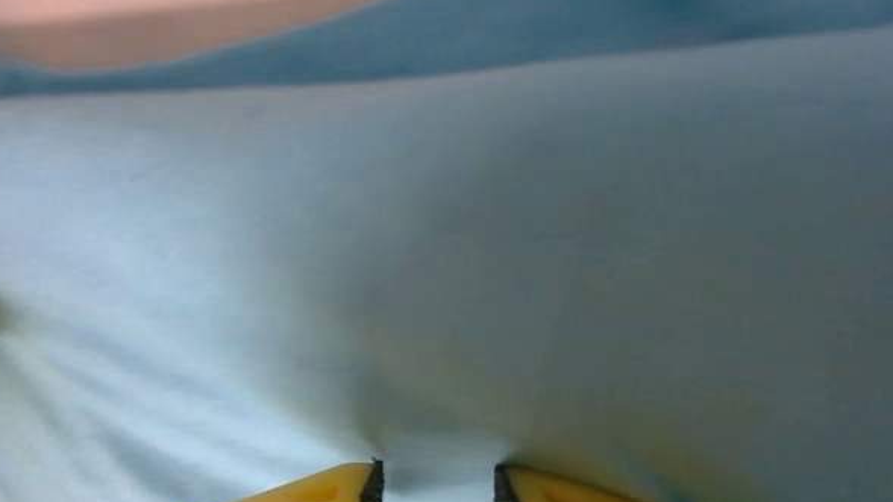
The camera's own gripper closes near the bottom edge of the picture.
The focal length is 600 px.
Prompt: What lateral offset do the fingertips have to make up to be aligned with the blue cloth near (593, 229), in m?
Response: 0.018 m to the right

